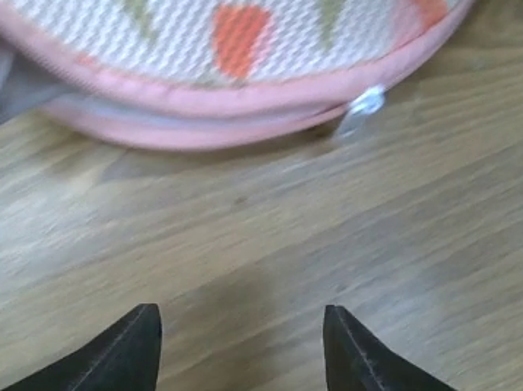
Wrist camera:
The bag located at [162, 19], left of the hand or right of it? Left, that's it.
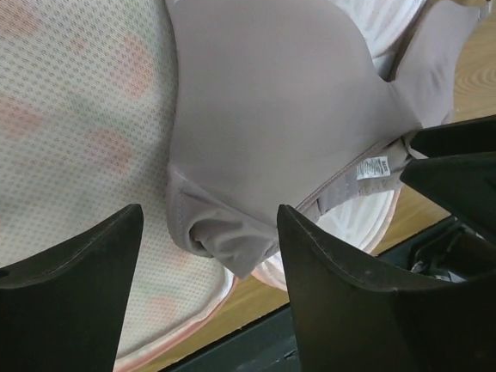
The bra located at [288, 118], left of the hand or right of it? Right, that's it.
